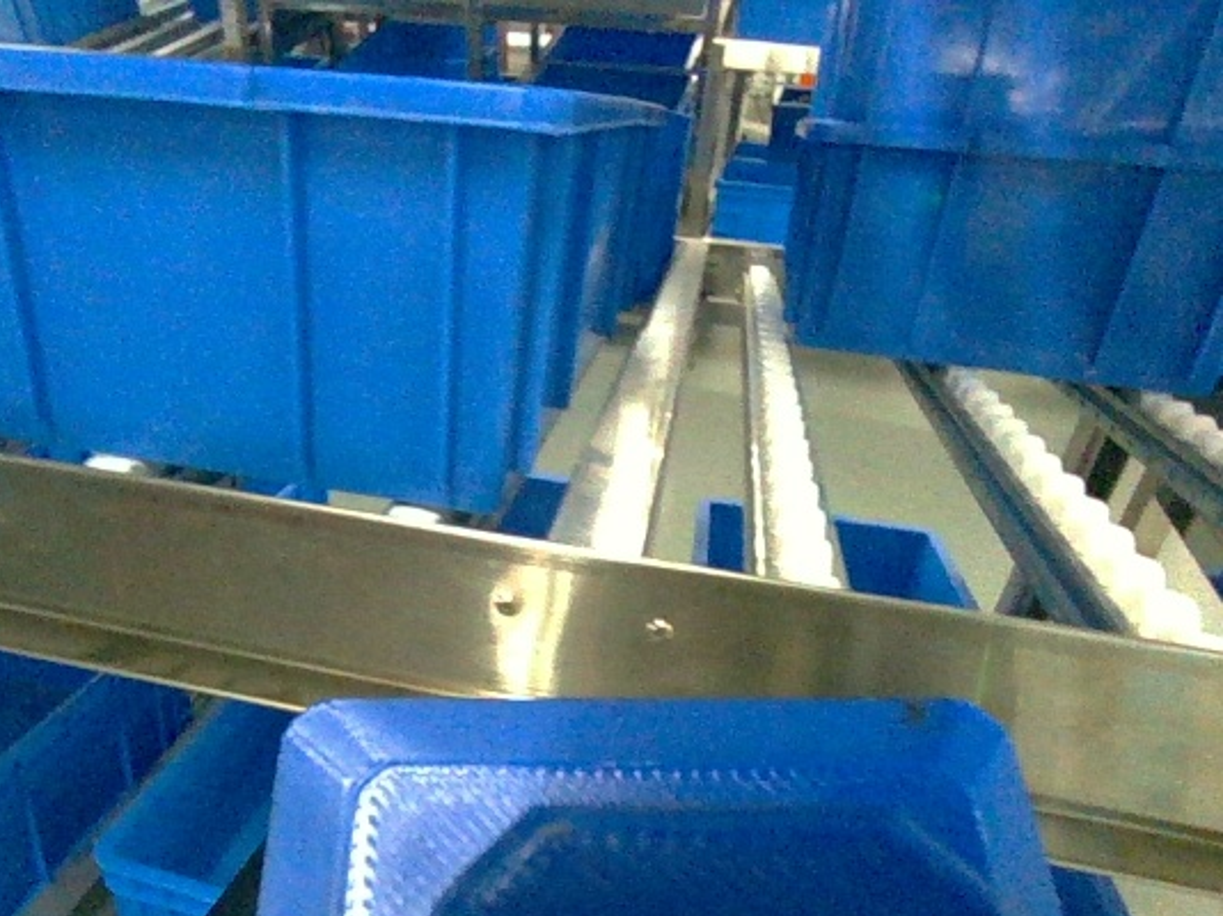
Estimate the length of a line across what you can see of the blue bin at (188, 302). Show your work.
Actual size ≈ 16.6 cm
Endpoints: (173, 464), (211, 65)
Apparent size = sqrt((211 - 173)^2 + (464 - 65)^2) = 401 px
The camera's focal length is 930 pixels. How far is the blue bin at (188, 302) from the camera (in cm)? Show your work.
Distance from the camera = focal length * actual size / apparent size = 930 * 16.6 / 401 = 38.5 cm
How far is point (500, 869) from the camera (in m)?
0.069
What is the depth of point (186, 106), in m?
0.338
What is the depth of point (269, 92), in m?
0.320
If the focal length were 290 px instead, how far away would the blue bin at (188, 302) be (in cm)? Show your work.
Distance from the camera = focal length * actual size / apparent size = 290 * 16.6 / 401 = 12.0 cm
